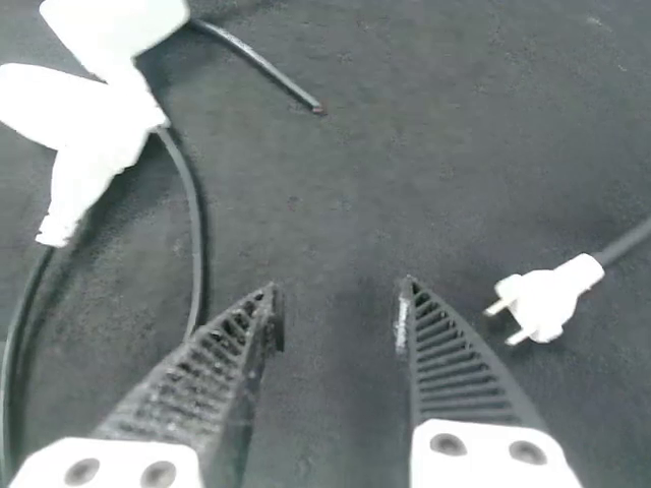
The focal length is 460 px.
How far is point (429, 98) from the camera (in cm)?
19.3
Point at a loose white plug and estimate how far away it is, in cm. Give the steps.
Position in the image: (539, 300)
Opposite edges: (539, 271), (559, 335)
Span in pixels = √((559 − 539)² + (335 − 271)²) = 67 px
Actual span ≈ 2.2 cm
Depth = focal length × actual span / span in pixels = 460 × 2.2 / 67 = 15.1 cm
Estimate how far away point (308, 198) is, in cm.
17.9
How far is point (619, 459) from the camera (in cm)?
15.3
